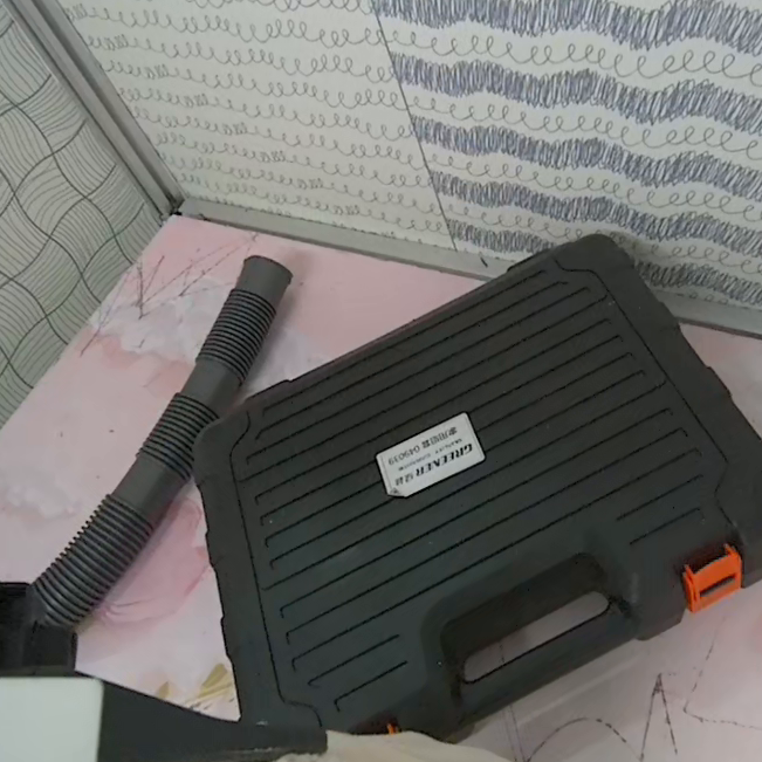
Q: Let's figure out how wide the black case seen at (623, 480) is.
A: Somewhere near 35.9cm.
